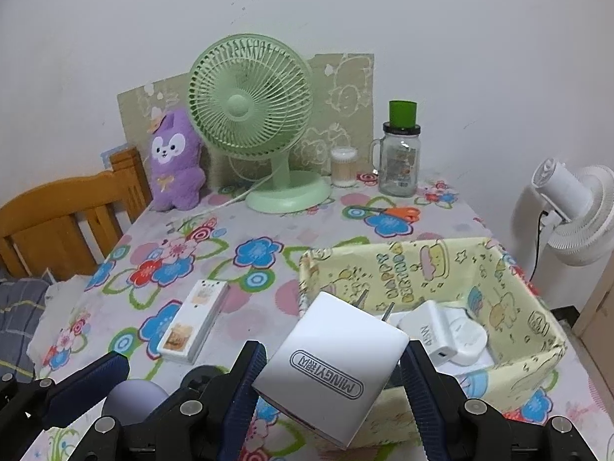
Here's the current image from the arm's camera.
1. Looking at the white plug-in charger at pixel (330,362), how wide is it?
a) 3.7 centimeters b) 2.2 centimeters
a) 3.7 centimeters
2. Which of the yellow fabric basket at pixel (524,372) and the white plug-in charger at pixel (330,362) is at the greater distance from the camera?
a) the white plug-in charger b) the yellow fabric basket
b) the yellow fabric basket
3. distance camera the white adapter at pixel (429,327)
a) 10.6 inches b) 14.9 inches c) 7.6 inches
a) 10.6 inches
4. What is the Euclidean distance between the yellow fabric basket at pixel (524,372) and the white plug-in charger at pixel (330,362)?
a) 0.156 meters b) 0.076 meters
a) 0.156 meters
